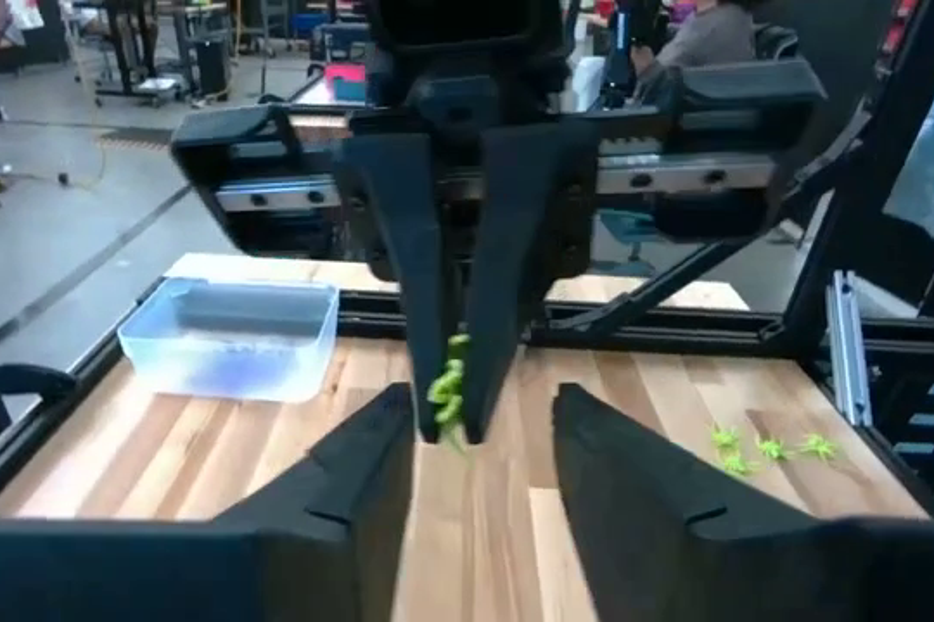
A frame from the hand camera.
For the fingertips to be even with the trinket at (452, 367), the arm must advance 0.027 m.
